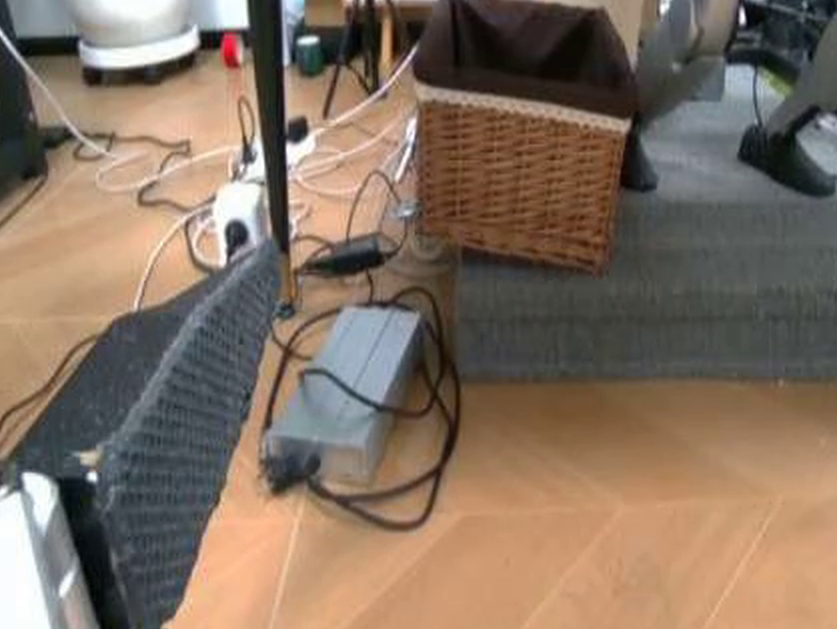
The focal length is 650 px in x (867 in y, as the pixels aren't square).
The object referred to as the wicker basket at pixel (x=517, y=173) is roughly 11.2 inches long.
